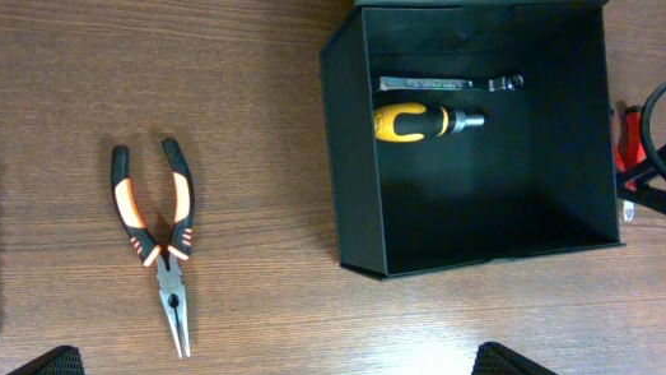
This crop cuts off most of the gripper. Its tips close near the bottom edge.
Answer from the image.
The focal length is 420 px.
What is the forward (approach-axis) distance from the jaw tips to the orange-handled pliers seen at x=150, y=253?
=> About 7.4 in, forward only.
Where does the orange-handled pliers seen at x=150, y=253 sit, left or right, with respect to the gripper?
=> My answer: left.
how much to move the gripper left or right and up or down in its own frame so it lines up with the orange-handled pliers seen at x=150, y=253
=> Shift 3.7 in left and 3.2 in down.
